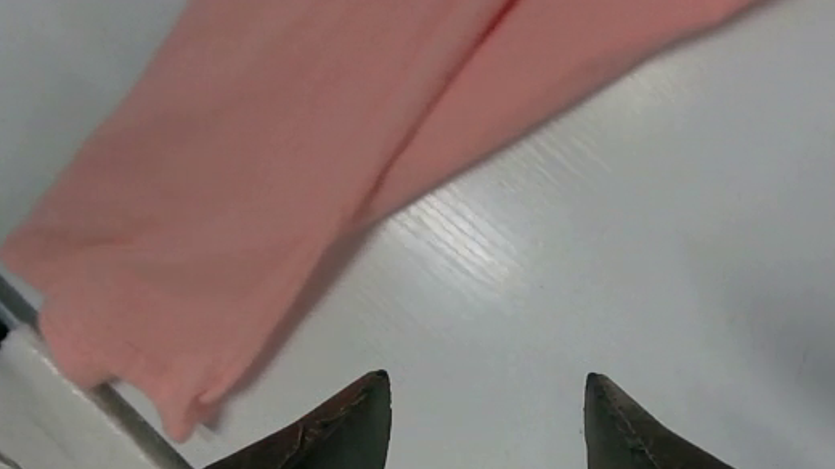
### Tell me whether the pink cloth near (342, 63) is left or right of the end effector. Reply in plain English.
It's left for the pink cloth near (342, 63).

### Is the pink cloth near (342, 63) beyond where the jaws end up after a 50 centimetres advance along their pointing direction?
No.

